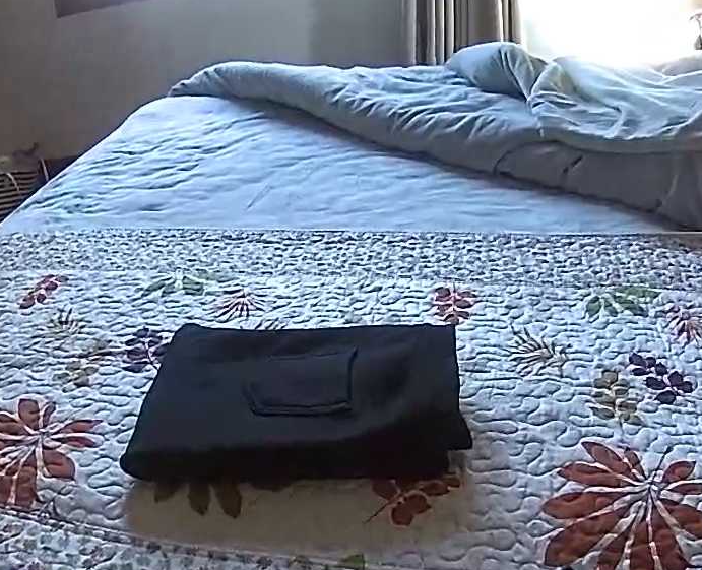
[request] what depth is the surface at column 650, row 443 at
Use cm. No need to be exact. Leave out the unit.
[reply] 57
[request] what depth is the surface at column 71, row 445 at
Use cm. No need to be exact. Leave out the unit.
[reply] 58
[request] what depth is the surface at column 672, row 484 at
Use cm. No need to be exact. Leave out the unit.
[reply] 51
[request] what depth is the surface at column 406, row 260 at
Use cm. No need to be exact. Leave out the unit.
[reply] 93
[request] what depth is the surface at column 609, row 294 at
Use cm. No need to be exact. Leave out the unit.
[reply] 82
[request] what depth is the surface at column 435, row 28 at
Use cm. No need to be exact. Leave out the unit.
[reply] 204
